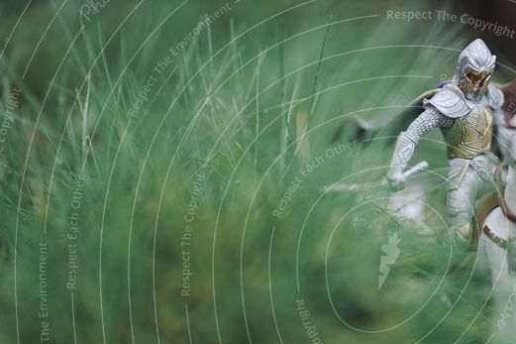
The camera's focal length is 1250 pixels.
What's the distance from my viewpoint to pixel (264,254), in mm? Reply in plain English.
Pixel (264,254) is at a depth of 374 millimetres.

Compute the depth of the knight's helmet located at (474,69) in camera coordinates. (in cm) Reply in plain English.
The knight's helmet located at (474,69) appears at a camera distance of 44 centimetres.

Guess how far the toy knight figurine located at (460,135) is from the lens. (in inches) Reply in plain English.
The camera is separated from the toy knight figurine located at (460,135) by 17 inches.

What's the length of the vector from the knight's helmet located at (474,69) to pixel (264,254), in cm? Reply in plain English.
The direct distance between the knight's helmet located at (474,69) and pixel (264,254) works out to 11 centimetres.

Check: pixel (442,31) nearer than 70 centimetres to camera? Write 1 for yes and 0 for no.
1

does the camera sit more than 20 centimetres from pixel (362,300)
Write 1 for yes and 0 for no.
1

